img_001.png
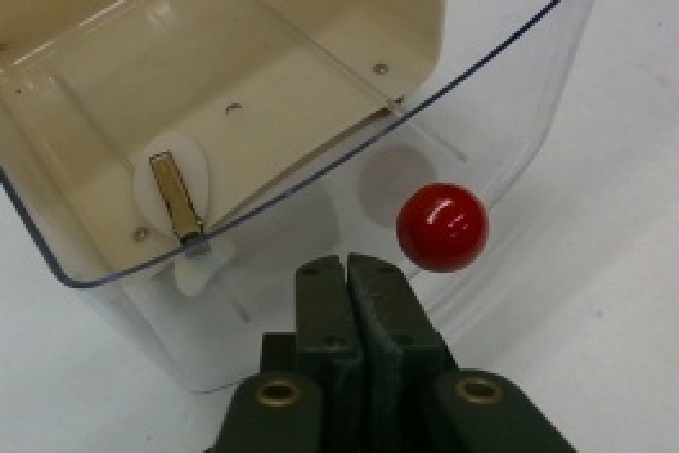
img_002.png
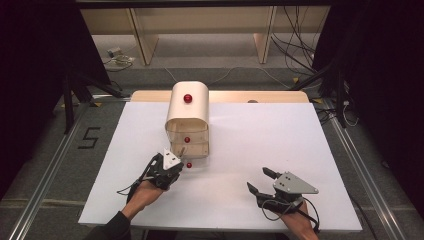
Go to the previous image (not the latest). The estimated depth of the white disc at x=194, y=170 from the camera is seven inches.
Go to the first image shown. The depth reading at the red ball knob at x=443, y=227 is four inches.
